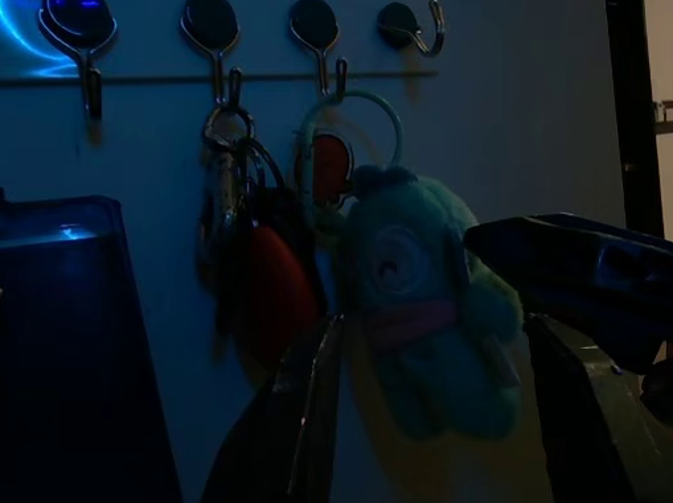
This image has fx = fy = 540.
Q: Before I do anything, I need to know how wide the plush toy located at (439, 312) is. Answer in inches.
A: approximately 1.8 in
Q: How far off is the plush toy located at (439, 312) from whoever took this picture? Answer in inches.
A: approximately 6.8 in
